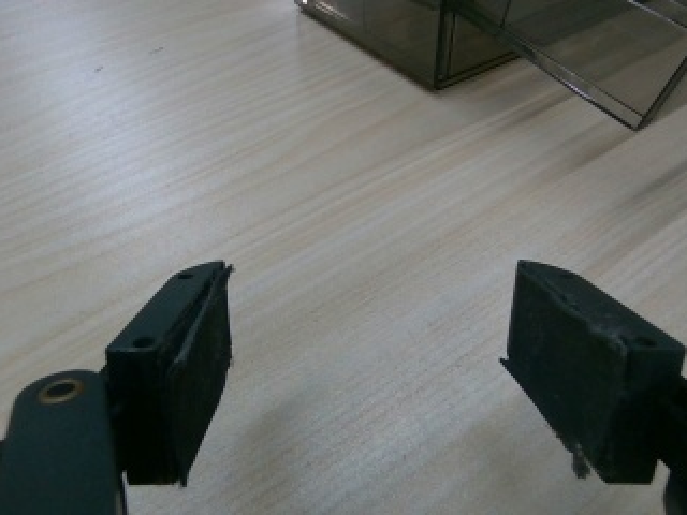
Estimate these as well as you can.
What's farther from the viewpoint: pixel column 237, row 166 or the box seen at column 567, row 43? pixel column 237, row 166
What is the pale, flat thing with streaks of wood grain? A tabletop or similar wood-look surface
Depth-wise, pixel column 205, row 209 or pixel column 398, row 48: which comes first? pixel column 205, row 209
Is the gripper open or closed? It is open
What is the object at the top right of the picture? It is a see-through, smoky-tinted box with a part that looks like an open drawer.
